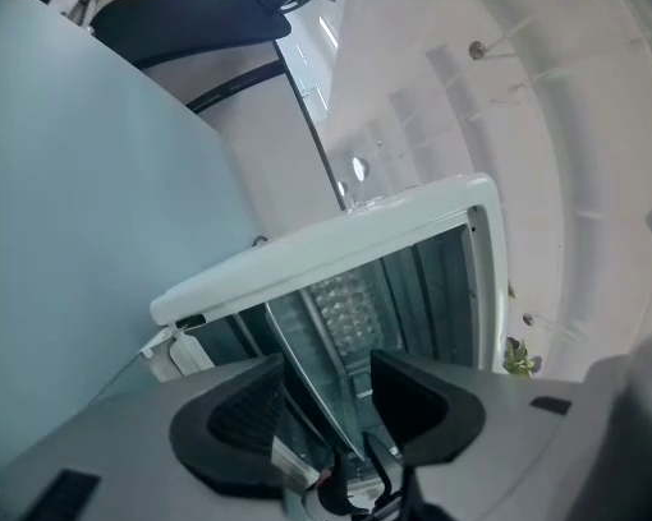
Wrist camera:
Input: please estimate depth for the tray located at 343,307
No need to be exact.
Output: 38cm
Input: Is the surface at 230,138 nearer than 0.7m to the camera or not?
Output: yes
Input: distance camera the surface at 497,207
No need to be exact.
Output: 10cm
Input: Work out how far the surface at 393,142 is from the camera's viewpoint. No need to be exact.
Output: 377cm
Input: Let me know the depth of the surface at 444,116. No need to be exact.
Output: 246cm
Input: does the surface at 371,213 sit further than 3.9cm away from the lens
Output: yes
